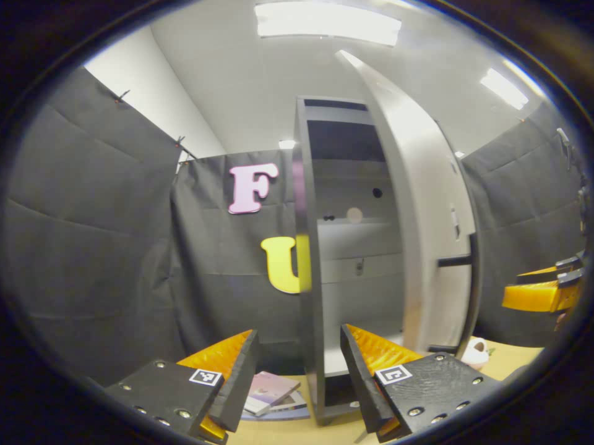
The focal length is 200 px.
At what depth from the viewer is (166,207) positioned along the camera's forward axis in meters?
0.89

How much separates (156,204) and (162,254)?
291 millimetres

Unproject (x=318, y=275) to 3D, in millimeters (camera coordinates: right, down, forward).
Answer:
(33, 92, 290)

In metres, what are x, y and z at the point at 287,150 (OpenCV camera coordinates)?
(-0.056, -0.496, 1.127)

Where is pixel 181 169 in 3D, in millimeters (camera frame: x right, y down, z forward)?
(-714, -382, 1040)

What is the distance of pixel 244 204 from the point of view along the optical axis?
1.02 meters

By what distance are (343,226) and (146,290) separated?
87.0cm

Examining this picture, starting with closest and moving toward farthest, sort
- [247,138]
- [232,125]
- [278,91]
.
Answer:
1. [278,91]
2. [232,125]
3. [247,138]

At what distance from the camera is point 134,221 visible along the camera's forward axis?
657mm

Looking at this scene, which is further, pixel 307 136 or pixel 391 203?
pixel 391 203

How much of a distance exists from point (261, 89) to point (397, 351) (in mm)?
2341

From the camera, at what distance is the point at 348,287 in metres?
0.58

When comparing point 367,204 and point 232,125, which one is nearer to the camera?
point 367,204

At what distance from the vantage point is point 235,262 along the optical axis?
0.89m

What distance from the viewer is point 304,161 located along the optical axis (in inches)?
13.01

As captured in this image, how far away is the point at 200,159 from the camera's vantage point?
1101 mm

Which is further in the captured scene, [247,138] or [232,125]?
[247,138]

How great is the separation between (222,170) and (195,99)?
1.50 meters

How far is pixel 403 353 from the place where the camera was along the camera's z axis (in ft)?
0.26

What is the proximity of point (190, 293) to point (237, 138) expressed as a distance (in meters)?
2.43

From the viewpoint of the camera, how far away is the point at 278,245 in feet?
3.08

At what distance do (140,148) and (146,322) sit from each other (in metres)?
0.93

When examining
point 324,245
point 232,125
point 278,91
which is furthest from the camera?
point 232,125
